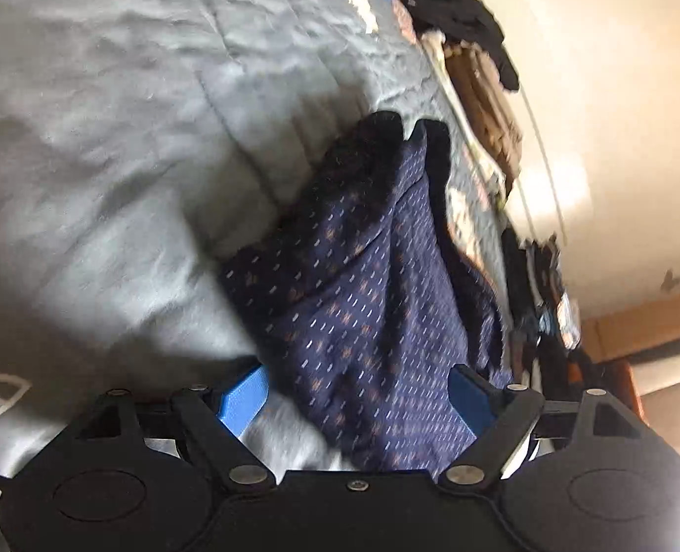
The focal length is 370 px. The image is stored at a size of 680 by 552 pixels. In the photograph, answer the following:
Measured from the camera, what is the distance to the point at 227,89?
158 mm

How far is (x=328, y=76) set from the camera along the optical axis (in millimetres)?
269

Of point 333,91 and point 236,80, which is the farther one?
point 333,91

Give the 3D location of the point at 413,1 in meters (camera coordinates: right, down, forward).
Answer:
(0.205, -0.808, 0.850)

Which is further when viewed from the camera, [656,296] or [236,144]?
[656,296]

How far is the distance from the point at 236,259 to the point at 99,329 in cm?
6.3

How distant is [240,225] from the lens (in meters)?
0.153

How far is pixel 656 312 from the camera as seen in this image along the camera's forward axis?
1.511m

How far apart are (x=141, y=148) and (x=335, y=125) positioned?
0.568 feet

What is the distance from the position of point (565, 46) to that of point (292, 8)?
151.2cm

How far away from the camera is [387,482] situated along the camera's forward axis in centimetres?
6.0

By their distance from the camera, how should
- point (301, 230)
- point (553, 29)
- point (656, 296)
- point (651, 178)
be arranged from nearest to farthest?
1. point (301, 230)
2. point (553, 29)
3. point (651, 178)
4. point (656, 296)

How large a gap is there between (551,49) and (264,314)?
166.0 cm

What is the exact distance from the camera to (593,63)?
111.9 centimetres

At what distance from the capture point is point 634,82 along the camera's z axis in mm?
1097

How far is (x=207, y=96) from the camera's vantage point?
0.145m

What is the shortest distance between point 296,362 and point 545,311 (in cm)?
105.8

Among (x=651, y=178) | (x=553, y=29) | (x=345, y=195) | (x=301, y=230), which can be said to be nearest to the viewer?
(x=301, y=230)

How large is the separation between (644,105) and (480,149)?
3.291 feet

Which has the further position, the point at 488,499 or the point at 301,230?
the point at 301,230

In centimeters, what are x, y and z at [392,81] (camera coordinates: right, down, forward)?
(7.0, -27.3, 46.5)

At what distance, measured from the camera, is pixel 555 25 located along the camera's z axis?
108.0cm

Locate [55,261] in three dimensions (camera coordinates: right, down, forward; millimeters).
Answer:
(-77, -4, 79)
